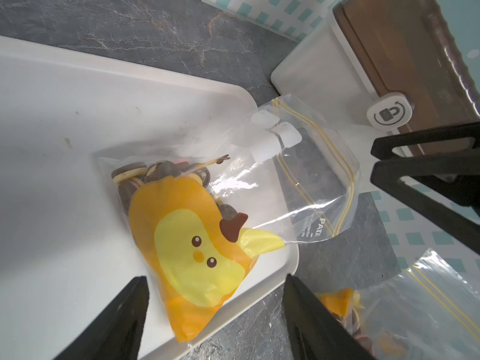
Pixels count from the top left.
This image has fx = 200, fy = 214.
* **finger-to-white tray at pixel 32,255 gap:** 14 cm
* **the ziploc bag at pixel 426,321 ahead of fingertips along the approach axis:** 5 cm
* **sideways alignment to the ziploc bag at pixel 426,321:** 21 cm to the right
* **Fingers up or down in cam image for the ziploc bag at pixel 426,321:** down
